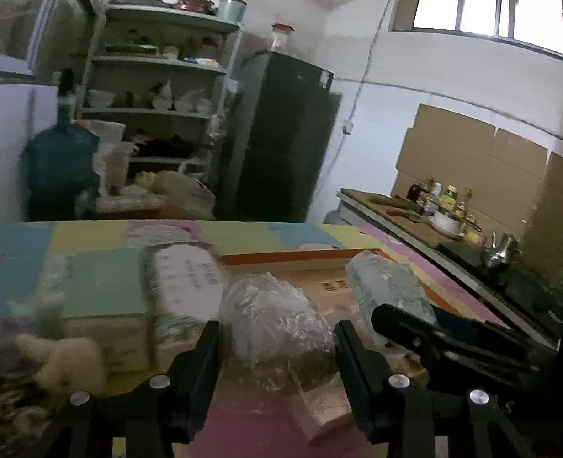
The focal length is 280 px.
Kindly provide the distance between the spot at (x=234, y=172) and the spot at (x=154, y=393). (Unit: millimetres)
Answer:
2074 millimeters
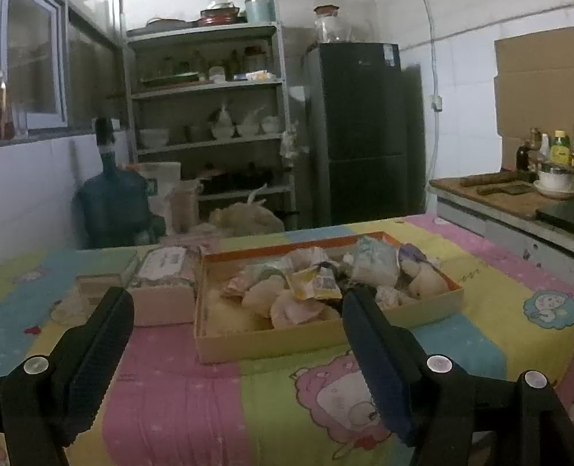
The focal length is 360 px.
Kindly provide the distance between the spot at (x=501, y=85) and the spot at (x=233, y=401). (Unit: millimetres)
Answer:
1822 millimeters
